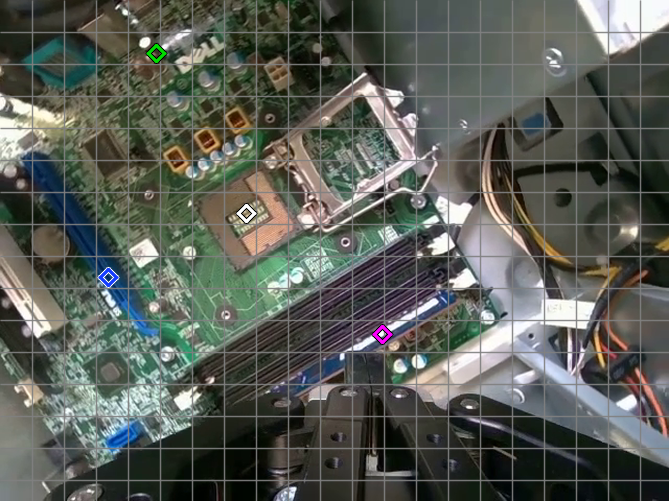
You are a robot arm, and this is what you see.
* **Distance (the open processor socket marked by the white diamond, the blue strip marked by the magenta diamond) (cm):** 9.3
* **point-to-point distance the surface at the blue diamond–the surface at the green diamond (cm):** 11.5
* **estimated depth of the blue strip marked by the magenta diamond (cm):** 19.4
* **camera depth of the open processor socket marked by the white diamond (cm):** 21.5
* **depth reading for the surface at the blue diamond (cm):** 20.9
